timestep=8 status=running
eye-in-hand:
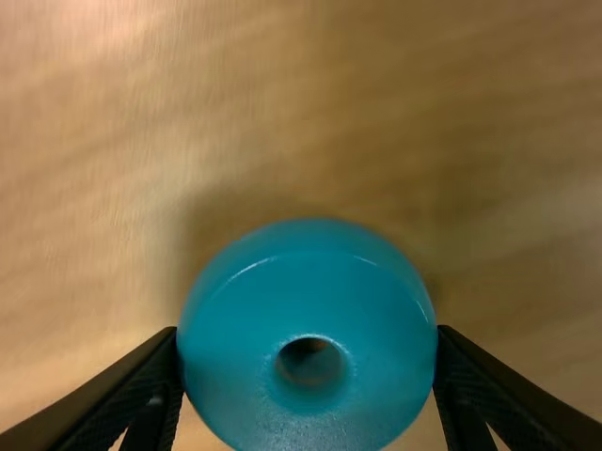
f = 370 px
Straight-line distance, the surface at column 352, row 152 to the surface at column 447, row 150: 23 mm.
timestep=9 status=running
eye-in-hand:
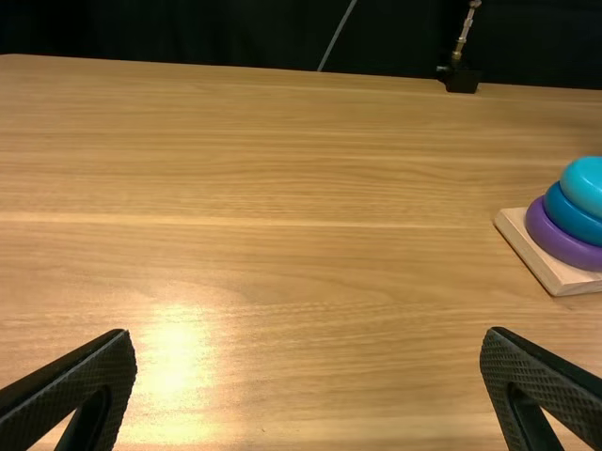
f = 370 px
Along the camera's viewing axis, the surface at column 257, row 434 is 191 mm out.
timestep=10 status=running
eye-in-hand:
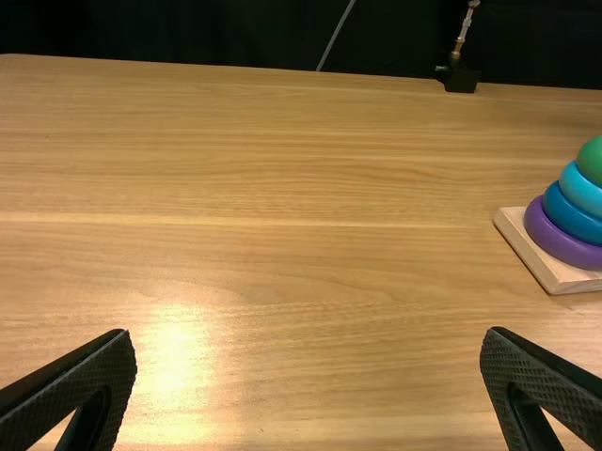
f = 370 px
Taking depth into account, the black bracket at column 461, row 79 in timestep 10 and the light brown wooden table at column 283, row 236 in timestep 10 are 420 mm apart.
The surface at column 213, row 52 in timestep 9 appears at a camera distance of 570 mm.
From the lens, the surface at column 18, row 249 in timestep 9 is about 270 mm away.
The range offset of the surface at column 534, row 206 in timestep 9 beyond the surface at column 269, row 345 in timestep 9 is 69 mm.
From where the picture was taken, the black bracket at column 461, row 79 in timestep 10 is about 548 mm away.
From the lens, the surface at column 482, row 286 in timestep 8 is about 101 mm away.
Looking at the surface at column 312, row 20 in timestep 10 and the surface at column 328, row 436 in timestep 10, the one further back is the surface at column 312, row 20 in timestep 10.
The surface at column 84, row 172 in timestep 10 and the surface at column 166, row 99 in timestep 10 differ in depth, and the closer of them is the surface at column 84, row 172 in timestep 10.
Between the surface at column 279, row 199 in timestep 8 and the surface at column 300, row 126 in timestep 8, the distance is 18 mm.
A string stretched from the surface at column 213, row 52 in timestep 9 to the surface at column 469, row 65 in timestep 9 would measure 395 mm.
